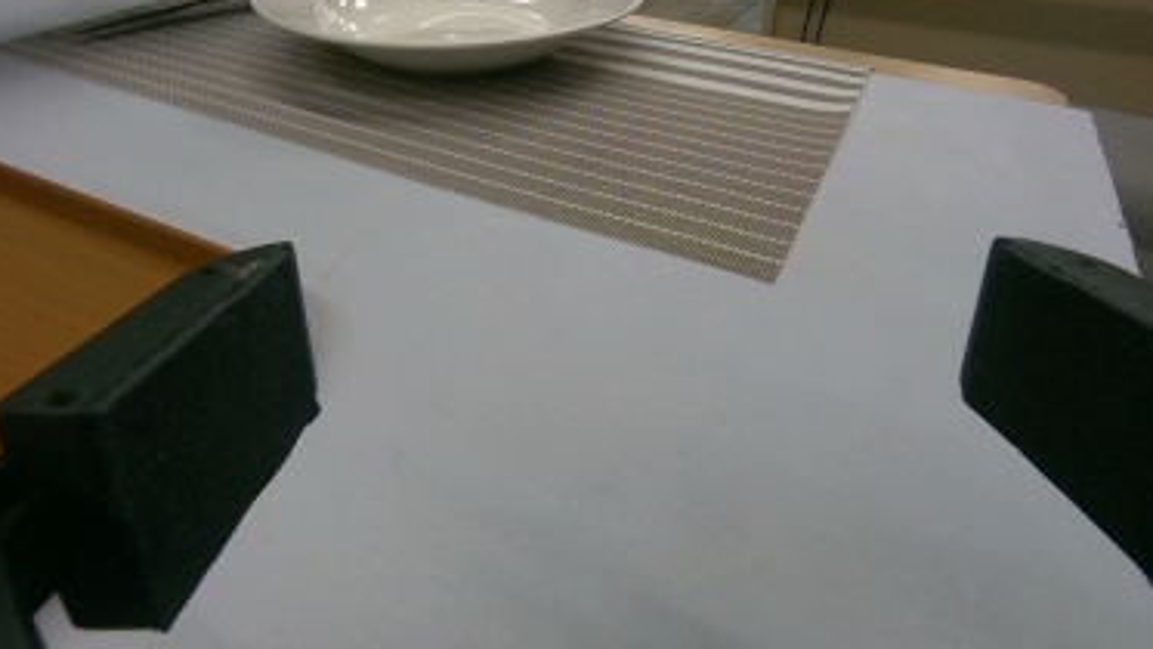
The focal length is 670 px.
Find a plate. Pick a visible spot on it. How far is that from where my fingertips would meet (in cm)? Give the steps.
Where the fingertips would meet: at (642, 316), depth ≈ 11.2 cm
Plate: at (437, 7), depth ≈ 42.7 cm
Ahead = object depth − fingertip depth = 42.7 − 11.2 = 31.5 cm
Right of the fingertips ≈ -10.5 cm
Down from the fingertips ≈ -17.8 cm
Straight-line distance = √(ahead² + right² + down²) = √(31.5² + (-10.5)² + (-17.8)²) = 37.7 cm
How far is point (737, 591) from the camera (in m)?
0.138
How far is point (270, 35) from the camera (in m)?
0.404
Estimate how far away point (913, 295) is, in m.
0.217
